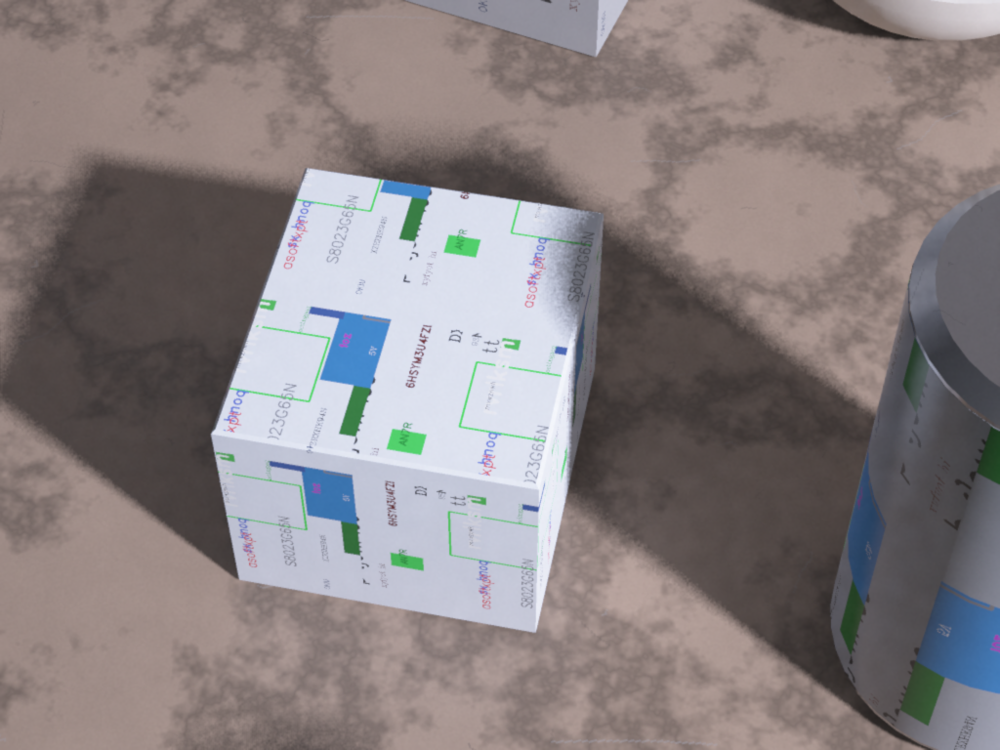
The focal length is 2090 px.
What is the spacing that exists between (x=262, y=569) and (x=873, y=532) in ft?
0.460

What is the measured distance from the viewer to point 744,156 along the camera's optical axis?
558mm

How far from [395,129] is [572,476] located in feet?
0.400

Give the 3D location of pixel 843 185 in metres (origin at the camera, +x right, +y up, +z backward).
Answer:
(0.091, 0.050, -0.552)

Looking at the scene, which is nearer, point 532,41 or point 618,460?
point 618,460

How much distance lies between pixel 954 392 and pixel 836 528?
127mm

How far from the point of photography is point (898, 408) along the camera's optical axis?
1.276 feet

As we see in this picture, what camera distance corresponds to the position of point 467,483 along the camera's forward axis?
0.427 m

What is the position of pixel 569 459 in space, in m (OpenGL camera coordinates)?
(0.016, -0.020, -0.485)

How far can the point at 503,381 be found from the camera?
0.439 metres

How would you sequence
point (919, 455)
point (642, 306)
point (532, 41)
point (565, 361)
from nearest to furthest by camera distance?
point (919, 455) < point (565, 361) < point (642, 306) < point (532, 41)

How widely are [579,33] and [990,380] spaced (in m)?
0.243

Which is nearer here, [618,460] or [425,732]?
[425,732]

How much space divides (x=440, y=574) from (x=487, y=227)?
78 mm

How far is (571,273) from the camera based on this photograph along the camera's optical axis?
0.457 m

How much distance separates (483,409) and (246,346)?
5.3cm

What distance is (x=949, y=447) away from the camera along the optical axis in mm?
375

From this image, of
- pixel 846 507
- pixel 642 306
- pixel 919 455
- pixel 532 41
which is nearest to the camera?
pixel 919 455

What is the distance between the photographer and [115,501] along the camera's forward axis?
0.492 meters

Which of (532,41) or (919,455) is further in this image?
(532,41)

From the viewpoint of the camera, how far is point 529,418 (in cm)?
43.3

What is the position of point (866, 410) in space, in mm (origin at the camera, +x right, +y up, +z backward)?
(89, -9, -508)

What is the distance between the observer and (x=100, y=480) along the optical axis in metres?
0.496
